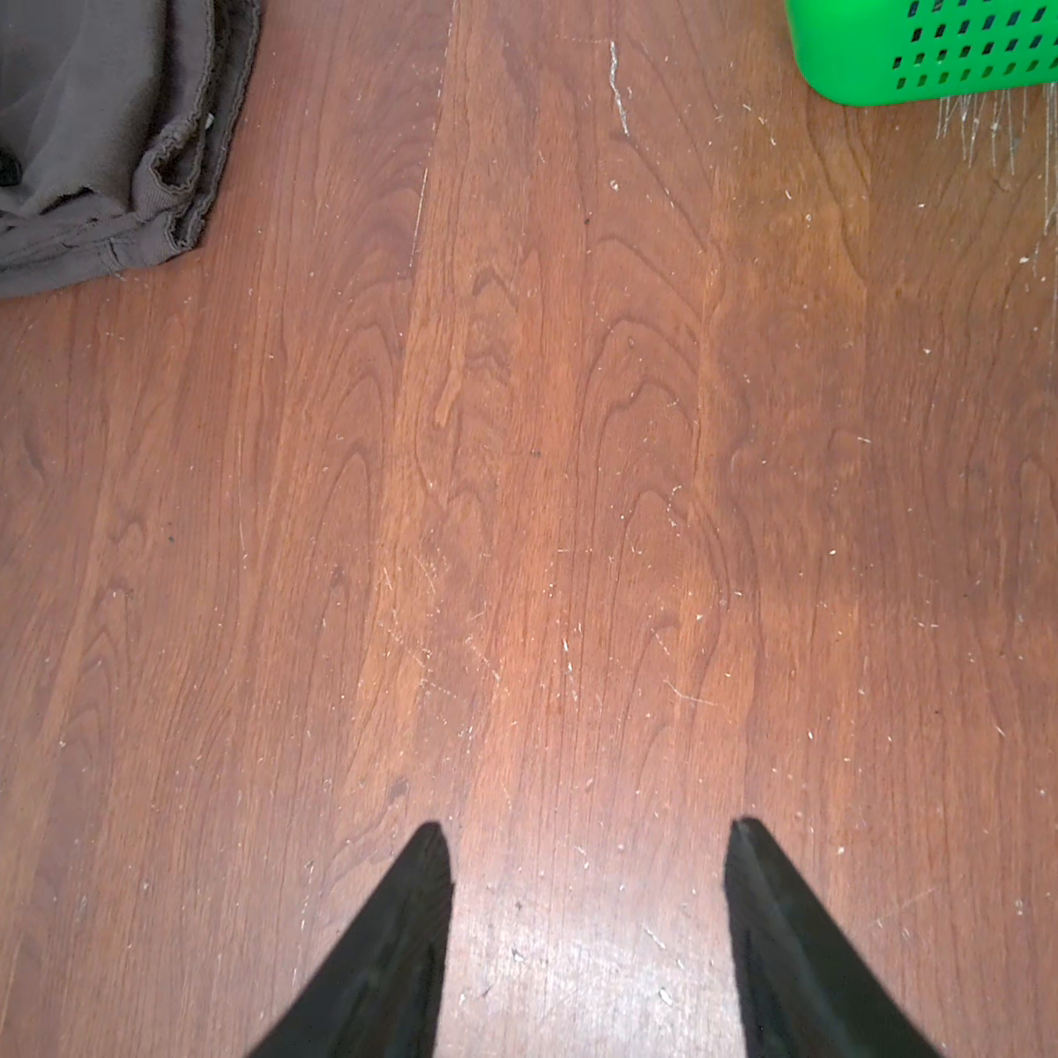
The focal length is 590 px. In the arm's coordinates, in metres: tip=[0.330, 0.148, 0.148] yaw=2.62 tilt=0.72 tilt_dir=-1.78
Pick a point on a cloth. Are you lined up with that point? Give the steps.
Cloth: at (102, 85)
Where the gripper would land if lowered straight down: (698, 747)
Gap right in the image ≈ -0.305 m
Gap up in the image ≈ 0.312 m
Image right, in the arm's axes = (cos(yaw), sin(yaw)) = (cos(2.62), sin(2.62)) = (-0.867, 0.498)
Image up, in the arm's axes = (-sin(yaw), cos(yaw)) = (-0.498, -0.867)
Move = gap right × image right + gap up × image up = -0.305 × (-0.867, 0.498) + 0.312 × (-0.498, -0.867) = (0.109, -0.422) m
Goal = tip + move = (0.330, 0.148) + (0.109, -0.422) = (0.439, -0.274) m
Length of the move = √(0.109² + (-0.422)²) = 0.436 m
Lined up (within 0.02 m)? 0.436 ≥ 0.02, so no
